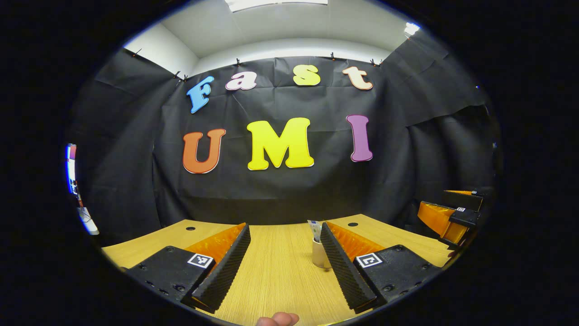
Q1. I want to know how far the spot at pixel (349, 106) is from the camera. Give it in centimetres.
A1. 68 centimeters

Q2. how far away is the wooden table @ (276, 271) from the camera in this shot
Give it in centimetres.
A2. 27 centimeters

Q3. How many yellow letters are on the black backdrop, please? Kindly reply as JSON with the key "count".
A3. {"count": 2}

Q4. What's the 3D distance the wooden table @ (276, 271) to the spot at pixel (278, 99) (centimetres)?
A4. 78 centimeters

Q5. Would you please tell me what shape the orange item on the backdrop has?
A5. The letter U.

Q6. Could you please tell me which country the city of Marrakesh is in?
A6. Marrakesh is in Morocco.

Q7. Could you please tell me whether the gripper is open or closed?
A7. It is open.

